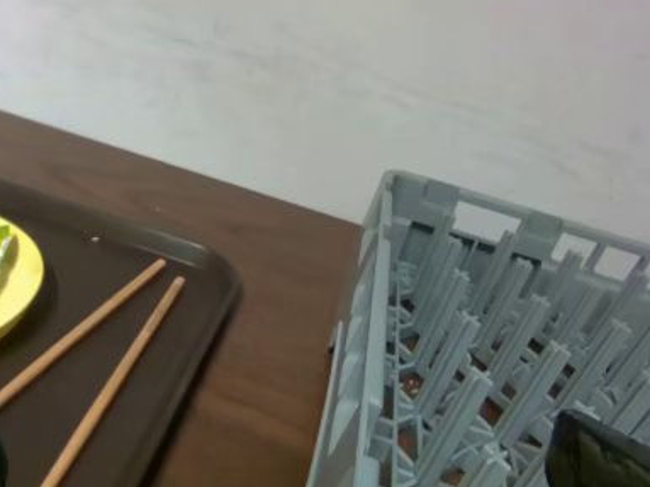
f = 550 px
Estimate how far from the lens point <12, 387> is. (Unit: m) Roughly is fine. It's roughly 0.28 metres from the lens.
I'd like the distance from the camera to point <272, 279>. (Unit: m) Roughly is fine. About 0.47 metres.
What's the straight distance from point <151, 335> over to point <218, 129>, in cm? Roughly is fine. My estimate is 30 centimetres.
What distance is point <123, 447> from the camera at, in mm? It's 276 millimetres away.
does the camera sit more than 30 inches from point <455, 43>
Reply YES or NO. NO
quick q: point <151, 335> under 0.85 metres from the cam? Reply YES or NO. YES
